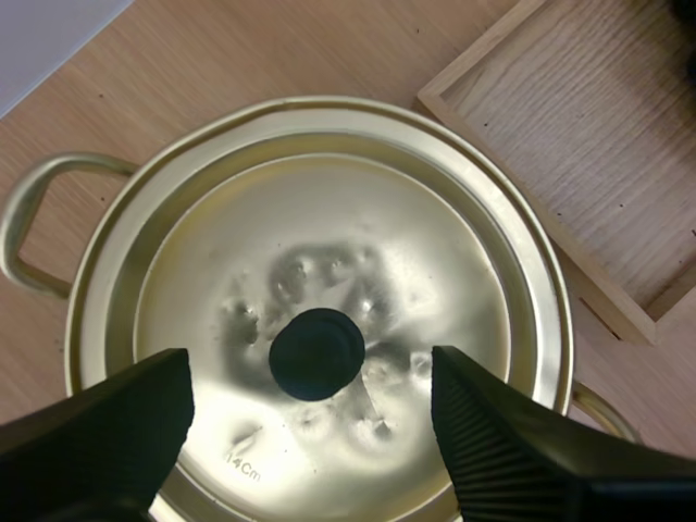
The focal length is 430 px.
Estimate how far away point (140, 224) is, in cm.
14.1
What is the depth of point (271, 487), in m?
0.14
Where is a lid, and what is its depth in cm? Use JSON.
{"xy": [346, 206], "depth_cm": 14.7}
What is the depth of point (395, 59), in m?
0.22
